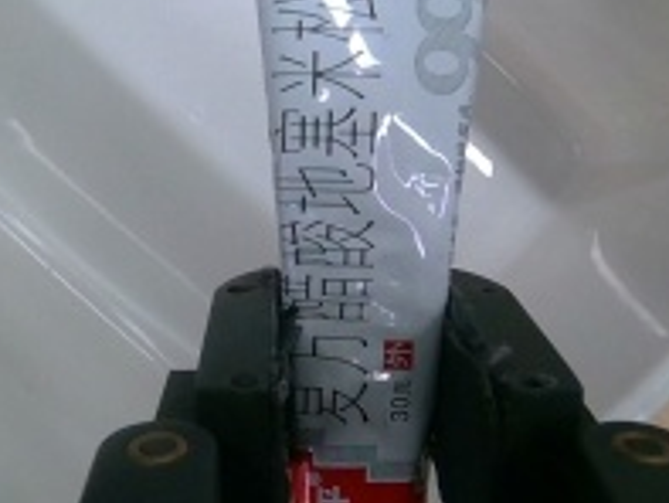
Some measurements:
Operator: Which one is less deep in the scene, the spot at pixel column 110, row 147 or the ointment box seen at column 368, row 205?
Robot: The ointment box seen at column 368, row 205.
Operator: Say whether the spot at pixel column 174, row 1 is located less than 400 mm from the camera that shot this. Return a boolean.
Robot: True
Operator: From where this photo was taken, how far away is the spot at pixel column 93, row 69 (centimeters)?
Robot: 25 cm.
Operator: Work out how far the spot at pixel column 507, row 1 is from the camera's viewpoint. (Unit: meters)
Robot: 0.23 m.
